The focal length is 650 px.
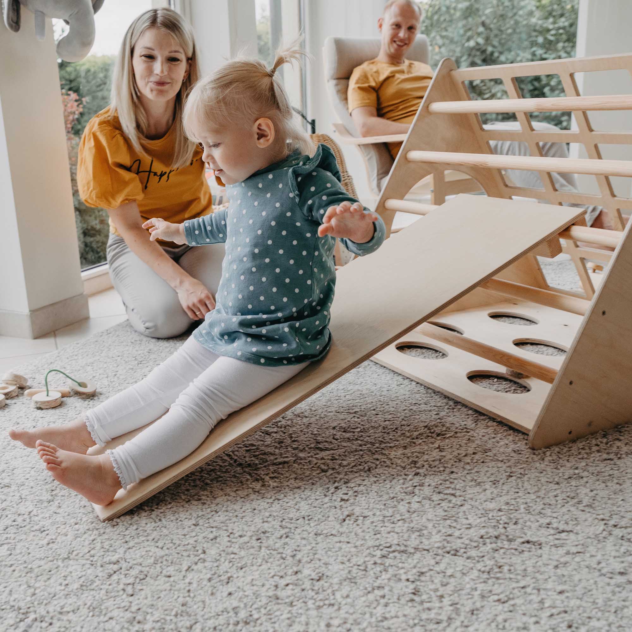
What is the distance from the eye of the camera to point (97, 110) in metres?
2.47

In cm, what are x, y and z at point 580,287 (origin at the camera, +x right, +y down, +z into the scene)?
(91, -10, 225)

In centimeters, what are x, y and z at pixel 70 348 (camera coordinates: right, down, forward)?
(-69, 9, 185)

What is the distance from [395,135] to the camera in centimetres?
239

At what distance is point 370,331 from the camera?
1260 millimetres

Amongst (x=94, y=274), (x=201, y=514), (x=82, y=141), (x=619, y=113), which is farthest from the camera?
(x=619, y=113)

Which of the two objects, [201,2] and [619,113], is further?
[619,113]

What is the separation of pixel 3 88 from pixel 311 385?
4.30 feet

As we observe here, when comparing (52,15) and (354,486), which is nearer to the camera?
(354,486)

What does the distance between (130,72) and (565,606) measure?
5.31 ft

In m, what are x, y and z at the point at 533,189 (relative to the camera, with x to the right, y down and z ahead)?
(0.56, -0.32, 1.68)

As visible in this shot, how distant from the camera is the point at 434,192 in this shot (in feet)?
6.12

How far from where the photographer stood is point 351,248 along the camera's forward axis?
3.66ft

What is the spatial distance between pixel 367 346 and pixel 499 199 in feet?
2.01

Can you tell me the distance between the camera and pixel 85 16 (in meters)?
1.88

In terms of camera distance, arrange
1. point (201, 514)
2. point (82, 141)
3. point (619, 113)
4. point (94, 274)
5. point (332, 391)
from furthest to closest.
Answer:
point (619, 113), point (94, 274), point (82, 141), point (332, 391), point (201, 514)

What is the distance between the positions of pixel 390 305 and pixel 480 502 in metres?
0.45

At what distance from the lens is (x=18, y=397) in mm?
1516

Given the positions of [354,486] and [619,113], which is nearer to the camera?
[354,486]

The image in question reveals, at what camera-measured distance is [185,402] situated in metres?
1.10

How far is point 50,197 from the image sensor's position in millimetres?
1987

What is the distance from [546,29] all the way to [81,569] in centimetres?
431

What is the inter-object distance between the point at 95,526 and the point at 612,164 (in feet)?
3.56
